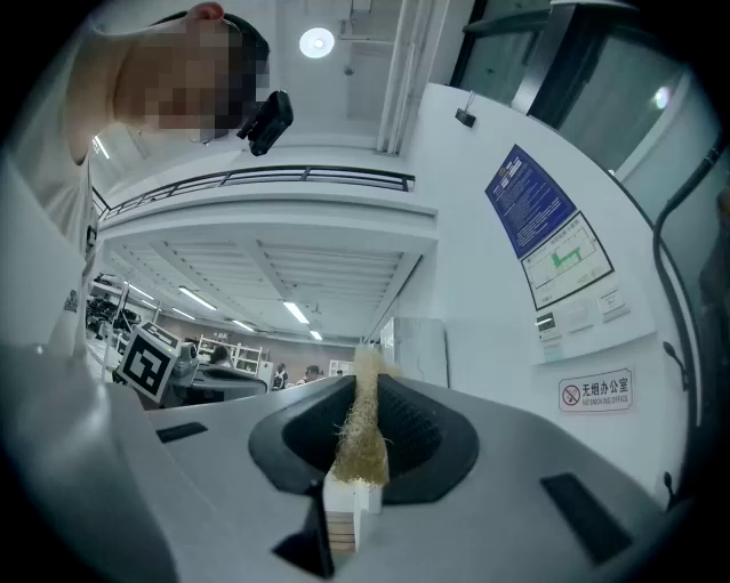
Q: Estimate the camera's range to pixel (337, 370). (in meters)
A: around 5.292m
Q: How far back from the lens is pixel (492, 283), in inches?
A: around 28.5in
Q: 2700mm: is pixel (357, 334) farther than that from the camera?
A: yep
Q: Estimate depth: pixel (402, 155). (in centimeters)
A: around 253.3cm
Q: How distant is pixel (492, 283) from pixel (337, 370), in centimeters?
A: around 546.9cm
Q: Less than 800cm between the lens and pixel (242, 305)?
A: yep
